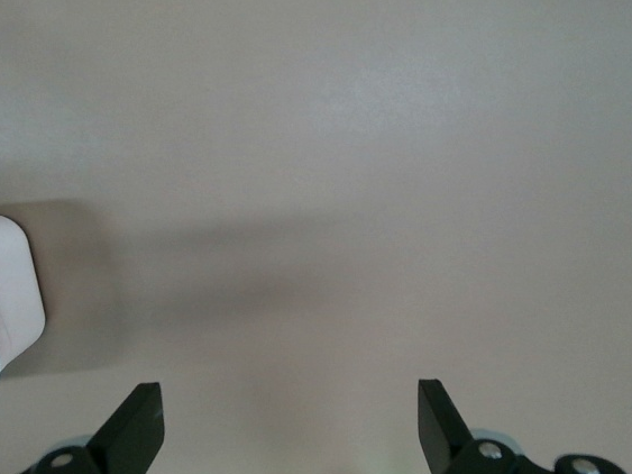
> Could you work out the distance between the spot at x=302, y=292 and the spot at x=71, y=79, in cm?
Approximately 42cm
> Depth to the spot at x=71, y=79, please. Report lengths in cm.
Approximately 57cm
> From this vantage point, how far off is the spot at x=26, y=203, in cm?
Approximately 60cm
> What's the camera depth reading for the spot at x=342, y=438, in cm?
Approximately 67cm
